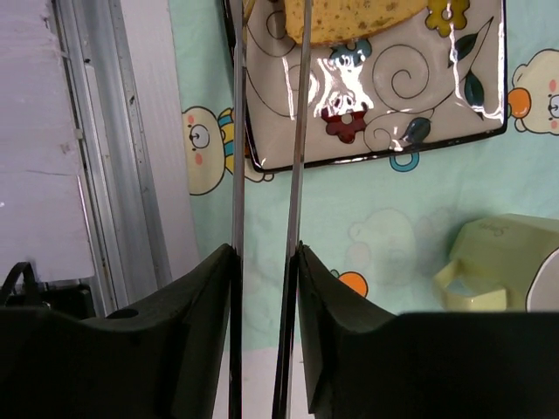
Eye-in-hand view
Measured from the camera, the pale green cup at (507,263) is 0.22 m away.
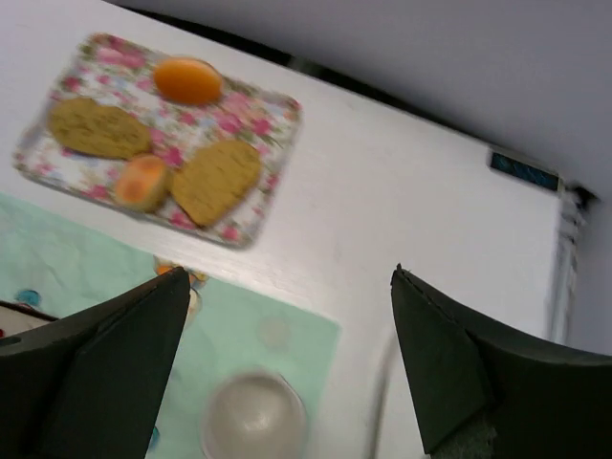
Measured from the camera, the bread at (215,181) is 0.43 m away.
